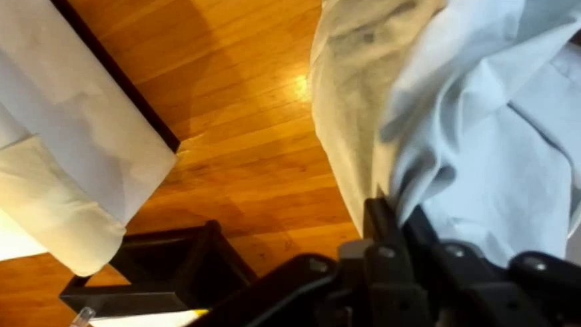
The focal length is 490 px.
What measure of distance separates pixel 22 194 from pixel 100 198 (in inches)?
10.76

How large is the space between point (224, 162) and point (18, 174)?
76.2cm

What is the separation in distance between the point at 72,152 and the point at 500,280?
1538 millimetres

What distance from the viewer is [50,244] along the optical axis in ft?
4.59

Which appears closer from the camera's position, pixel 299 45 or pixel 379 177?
pixel 379 177

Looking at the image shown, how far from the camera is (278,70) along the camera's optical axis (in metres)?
1.51

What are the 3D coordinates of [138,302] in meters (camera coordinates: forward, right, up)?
(1.792, -0.550, -0.507)

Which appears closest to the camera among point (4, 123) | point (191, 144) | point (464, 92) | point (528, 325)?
point (528, 325)

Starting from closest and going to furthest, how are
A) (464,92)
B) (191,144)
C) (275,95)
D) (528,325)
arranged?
(528,325)
(464,92)
(275,95)
(191,144)

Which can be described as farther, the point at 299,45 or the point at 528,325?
the point at 299,45

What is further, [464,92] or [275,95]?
[275,95]

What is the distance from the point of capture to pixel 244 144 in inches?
70.31

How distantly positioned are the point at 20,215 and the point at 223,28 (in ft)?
2.52

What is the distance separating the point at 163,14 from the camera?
1538 mm

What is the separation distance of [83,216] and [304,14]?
84.9 cm

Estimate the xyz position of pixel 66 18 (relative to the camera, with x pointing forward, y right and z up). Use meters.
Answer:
(1.604, -0.716, 0.464)

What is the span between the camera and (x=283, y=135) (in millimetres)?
1692

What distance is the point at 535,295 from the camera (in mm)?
113

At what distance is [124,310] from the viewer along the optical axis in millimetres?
1875

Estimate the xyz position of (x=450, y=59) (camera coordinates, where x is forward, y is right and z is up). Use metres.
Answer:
(0.164, 0.054, 0.035)

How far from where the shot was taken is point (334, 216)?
1.87m

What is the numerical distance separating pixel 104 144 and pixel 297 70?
26.48 inches

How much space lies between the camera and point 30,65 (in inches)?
55.17
